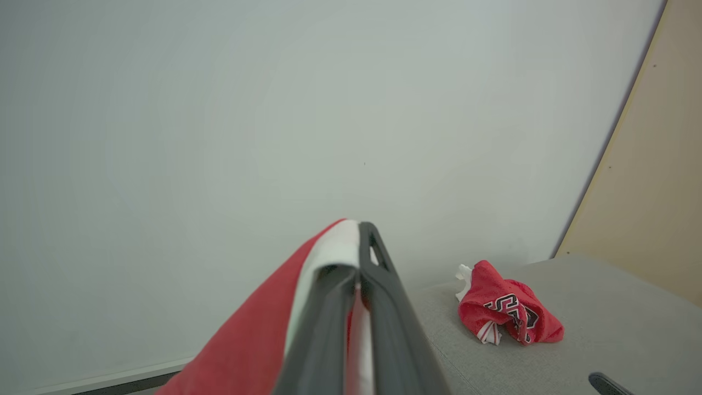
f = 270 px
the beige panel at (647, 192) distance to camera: 38.3 inches
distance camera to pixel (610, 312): 24.7 inches
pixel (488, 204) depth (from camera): 40.6 inches
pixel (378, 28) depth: 22.9 inches
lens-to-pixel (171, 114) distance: 18.3 inches
